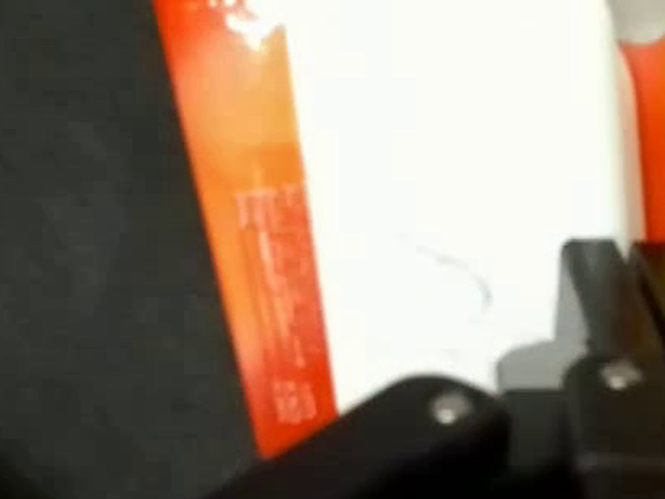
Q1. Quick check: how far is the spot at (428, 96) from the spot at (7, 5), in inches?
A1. Estimated: 5.4 in.

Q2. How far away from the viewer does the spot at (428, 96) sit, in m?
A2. 0.177 m or so.

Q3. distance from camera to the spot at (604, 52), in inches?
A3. About 6.5 in from the camera.

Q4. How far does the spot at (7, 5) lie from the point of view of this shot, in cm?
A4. It's roughly 27.7 cm from the lens.

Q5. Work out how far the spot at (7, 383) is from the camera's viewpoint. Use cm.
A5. 32.3 cm or so.

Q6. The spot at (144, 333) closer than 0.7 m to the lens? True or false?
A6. true

